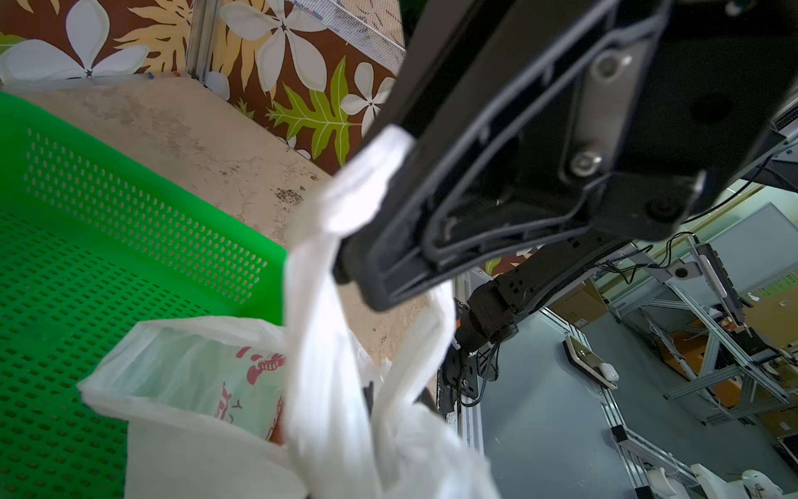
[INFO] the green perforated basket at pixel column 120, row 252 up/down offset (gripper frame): Down: 60 millimeters.
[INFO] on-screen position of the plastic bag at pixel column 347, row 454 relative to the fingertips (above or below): Below.
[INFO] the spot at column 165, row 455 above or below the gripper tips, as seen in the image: Below.
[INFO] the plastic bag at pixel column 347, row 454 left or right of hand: Left.
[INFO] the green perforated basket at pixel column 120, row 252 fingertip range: 380 millimeters.
